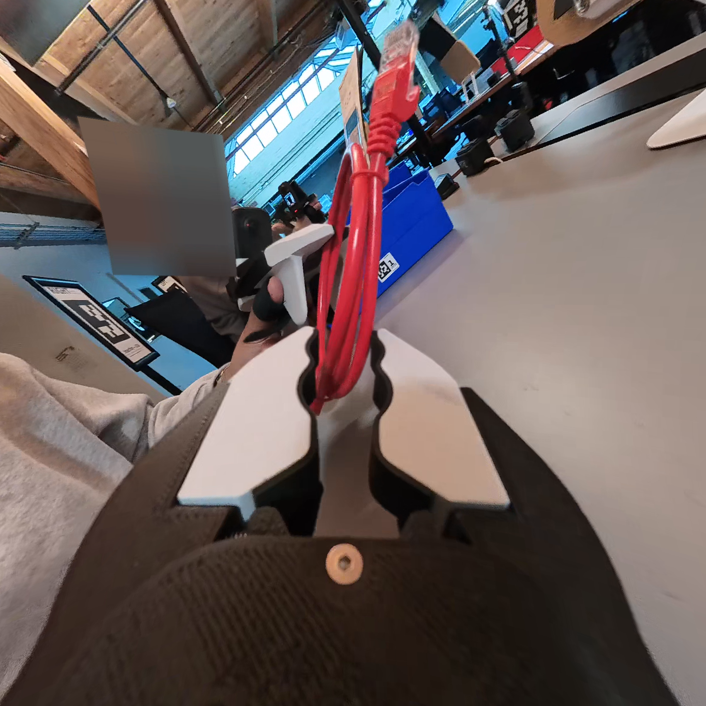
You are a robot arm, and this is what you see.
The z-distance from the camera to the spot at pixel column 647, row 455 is 14 centimetres.
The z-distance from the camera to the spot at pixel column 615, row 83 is 51 centimetres.
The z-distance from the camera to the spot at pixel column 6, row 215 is 348 centimetres.
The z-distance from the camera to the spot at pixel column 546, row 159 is 47 centimetres.
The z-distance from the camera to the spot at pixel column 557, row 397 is 18 centimetres.
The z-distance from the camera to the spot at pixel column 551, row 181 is 40 centimetres.
